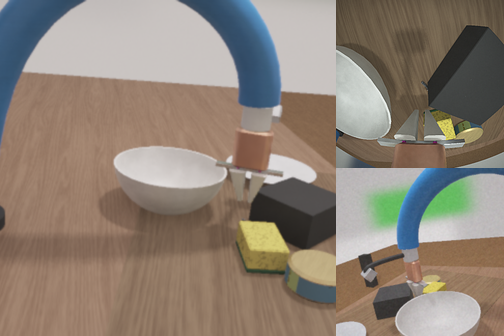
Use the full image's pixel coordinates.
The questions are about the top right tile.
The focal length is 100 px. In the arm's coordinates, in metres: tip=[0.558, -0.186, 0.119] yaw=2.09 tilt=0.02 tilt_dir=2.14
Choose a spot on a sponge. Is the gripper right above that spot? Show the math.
Sponge: pixel (443, 123)
Spot straight below the gripper: (422, 92)
Gap right in the image ~ 0.040 m
Gap up in the image ~ -0.047 m
Image right, in the arm's axes = (cos(yaw), sin(yaw)) = (cos(2.09), sin(2.09)) = (-0.496, 0.868)
Image up, in the arm's axes = (-sin(yaw), cos(yaw)) = (-0.868, -0.496)
Move = gap right * image right + gap up * image up = 0.040 * (-0.496, 0.868) + (-0.047) * (-0.868, -0.496) = (0.021, 0.058) m
Goal = tip + move = (0.558, -0.186) + (0.021, 0.058) = (0.579, -0.128) m
Length of the move = sqrt(0.021**2 + 0.058**2) = 0.062 m
Lined up (within 0.02 m)? 0.062 >= 0.02, so no
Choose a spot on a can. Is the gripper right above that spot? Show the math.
Can: pixel (468, 131)
Spot straight below the gripper: (422, 92)
Gap right in the image ~ 0.108 m
Gap up in the image ~ -0.096 m
Image right, in the arm's axes = (cos(yaw), sin(yaw)) = (cos(2.09), sin(2.09)) = (-0.496, 0.868)
Image up, in the arm's axes = (-sin(yaw), cos(yaw)) = (-0.868, -0.496)
Move = gap right * image right + gap up * image up = 0.108 * (-0.496, 0.868) + (-0.096) * (-0.868, -0.496) = (0.030, 0.141) m
Goal = tip + move = (0.558, -0.186) + (0.030, 0.141) = (0.588, -0.045) m
Length of the move = sqrt(0.030**2 + 0.141**2) = 0.144 m
Lined up (within 0.02 m)? 0.144 >= 0.02, so no
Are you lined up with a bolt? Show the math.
Bolt: pixel (424, 84)
Spot straight below the gripper: (422, 92)
Gap right in the image ~ 0.006 m
Gap up in the image ~ 0.021 m
Image right, in the arm's axes = (cos(yaw), sin(yaw)) = (cos(2.09), sin(2.09)) = (-0.496, 0.868)
Image up, in the arm's axes = (-sin(yaw), cos(yaw)) = (-0.868, -0.496)
Move = gap right * image right + gap up * image up = 0.006 * (-0.496, 0.868) + 0.021 * (-0.868, -0.496) = (-0.021, -0.005) m
Goal = tip + move = (0.558, -0.186) + (-0.021, -0.005) = (0.537, -0.191) m
Length of the move = sqrt((-0.021)**2 + (-0.005)**2) = 0.022 m
Lined up (within 0.02 m)? 0.022 >= 0.02, so no
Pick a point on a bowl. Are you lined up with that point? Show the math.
Bowl: pixel (347, 91)
Spot straight below the gripper: (422, 92)
Gap right in the image ~ -0.170 m
Gap up in the image ~ 0.011 m
Image right, in the arm's axes = (cos(yaw), sin(yaw)) = (cos(2.09), sin(2.09)) = (-0.496, 0.868)
Image up, in the arm's axes = (-sin(yaw), cos(yaw)) = (-0.868, -0.496)
Move = gap right * image right + gap up * image up = -0.170 * (-0.496, 0.868) + 0.011 * (-0.868, -0.496) = (0.075, -0.153) m
Goal = tip + move = (0.558, -0.186) + (0.075, -0.153) = (0.633, -0.339) m
Length of the move = sqrt(0.075**2 + (-0.153)**2) = 0.170 m
Lined up (within 0.02 m)? 0.170 >= 0.02, so no
